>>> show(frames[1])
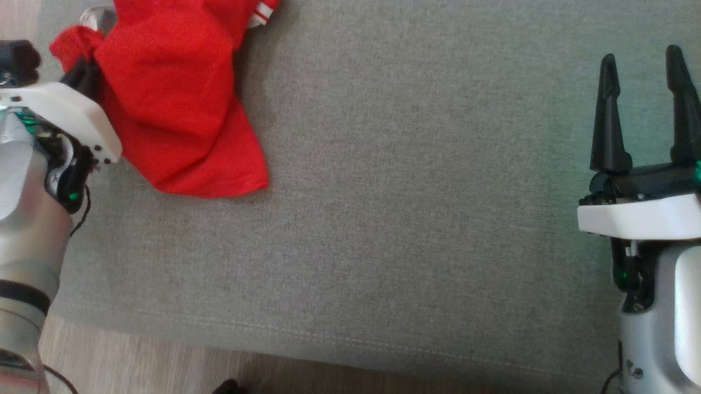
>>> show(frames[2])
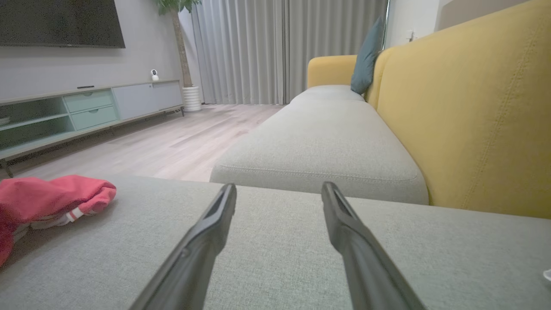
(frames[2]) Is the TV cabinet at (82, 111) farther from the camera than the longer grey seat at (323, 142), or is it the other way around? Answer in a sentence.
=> Given the TV cabinet at (82, 111) and the longer grey seat at (323, 142), the farther one from the lens is the TV cabinet.
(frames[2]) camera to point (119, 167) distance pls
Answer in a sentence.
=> Relative to the camera, point (119, 167) sits at a depth of 1.44 m.
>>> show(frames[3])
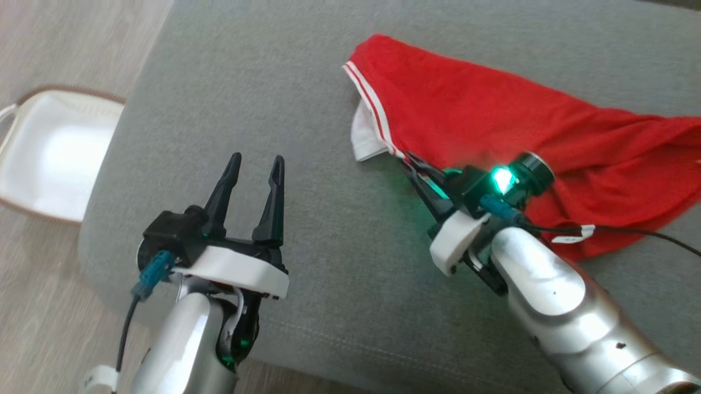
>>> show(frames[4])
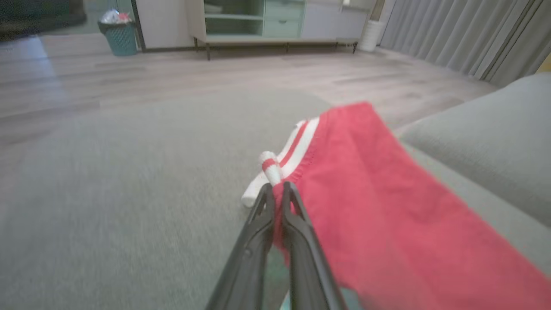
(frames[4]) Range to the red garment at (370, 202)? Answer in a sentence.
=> From the lens, the red garment at (370, 202) is about 0.13 m away.
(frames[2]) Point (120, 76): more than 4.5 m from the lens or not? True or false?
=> False.
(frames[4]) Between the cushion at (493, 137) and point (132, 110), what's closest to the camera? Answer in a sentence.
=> Of the cushion at (493, 137) and point (132, 110), the one in front from the camera's view is point (132, 110).
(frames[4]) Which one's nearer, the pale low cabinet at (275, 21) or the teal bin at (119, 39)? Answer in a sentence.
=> Of the pale low cabinet at (275, 21) and the teal bin at (119, 39), the camera is closer to the teal bin.
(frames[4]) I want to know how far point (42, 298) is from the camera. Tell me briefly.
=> The distance between the lens and point (42, 298) is 0.13 m.
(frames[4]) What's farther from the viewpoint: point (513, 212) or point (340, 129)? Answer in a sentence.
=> Comparing how far point (513, 212) and point (340, 129) are from the camera, the farther is point (513, 212).
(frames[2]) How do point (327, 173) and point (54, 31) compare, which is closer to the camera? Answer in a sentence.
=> From the camera's viewpoint, the closer of point (327, 173) and point (54, 31) is point (327, 173).
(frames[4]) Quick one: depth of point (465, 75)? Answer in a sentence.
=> From where the picture was taken, point (465, 75) is about 2.55 m away.
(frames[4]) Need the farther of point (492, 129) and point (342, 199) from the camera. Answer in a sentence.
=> Between point (492, 129) and point (342, 199), the greater distance from the camera belongs to point (492, 129).
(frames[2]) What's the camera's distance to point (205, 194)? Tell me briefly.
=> Point (205, 194) lies at roughly 0.36 m from the camera.
